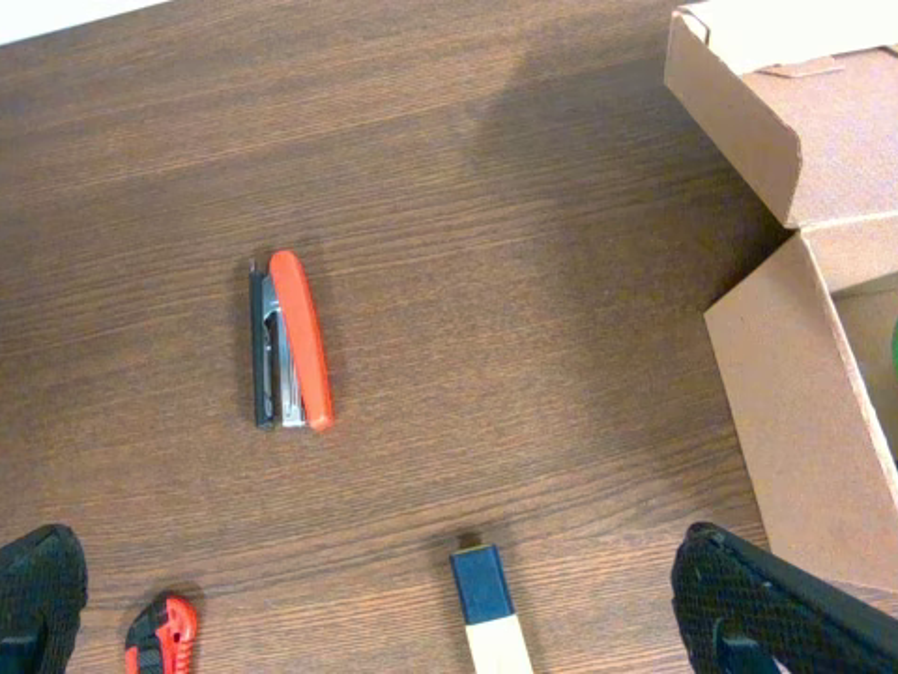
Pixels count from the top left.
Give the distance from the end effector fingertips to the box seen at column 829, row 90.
314 mm
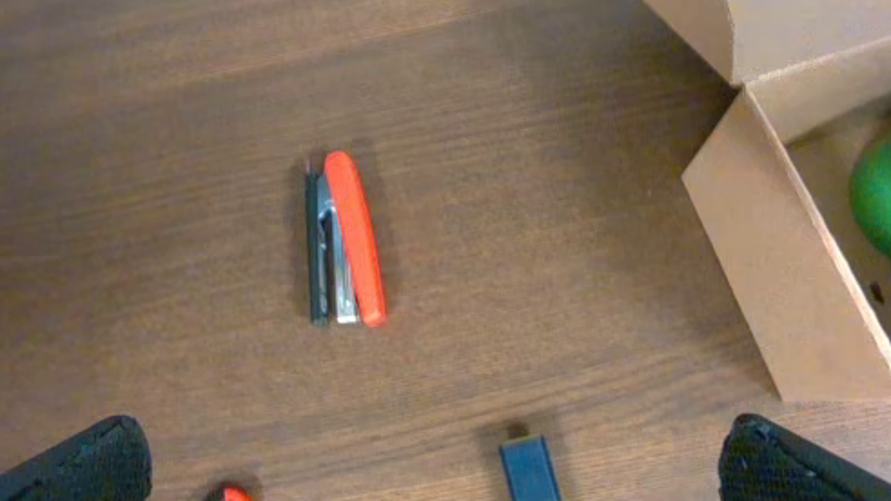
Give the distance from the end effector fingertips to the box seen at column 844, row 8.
295 mm
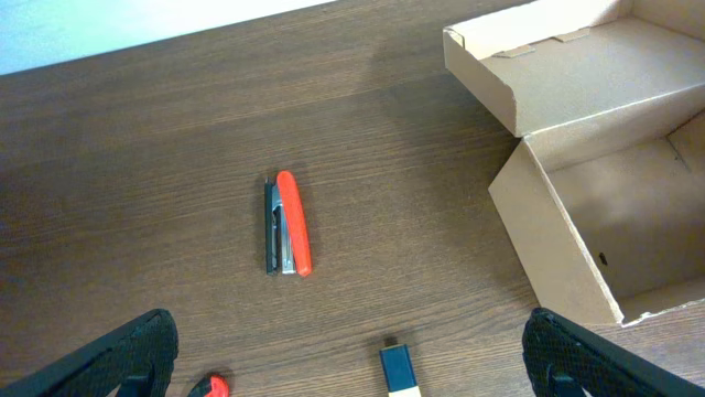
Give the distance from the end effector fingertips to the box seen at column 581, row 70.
330 mm
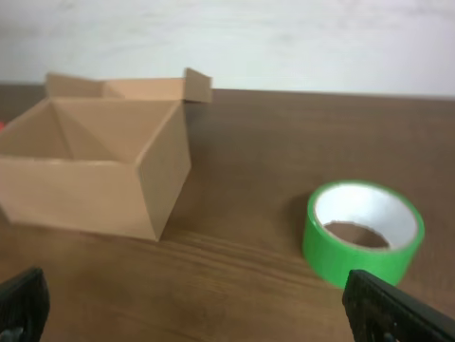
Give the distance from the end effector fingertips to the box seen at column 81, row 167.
218 mm
